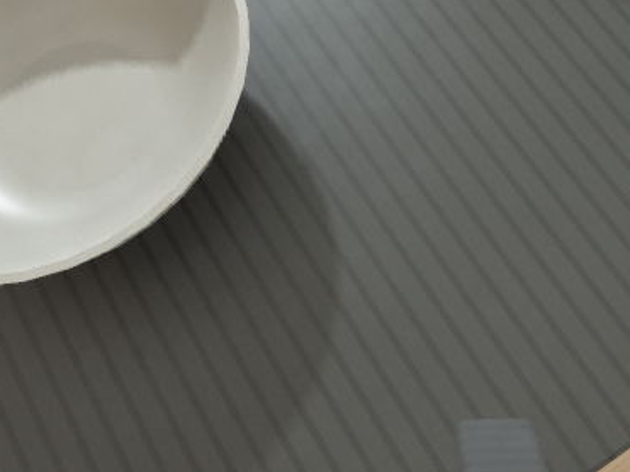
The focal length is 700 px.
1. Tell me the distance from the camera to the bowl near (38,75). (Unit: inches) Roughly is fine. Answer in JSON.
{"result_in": 11}
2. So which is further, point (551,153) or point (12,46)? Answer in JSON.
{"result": "point (12,46)"}
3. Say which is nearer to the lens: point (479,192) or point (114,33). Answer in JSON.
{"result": "point (479,192)"}
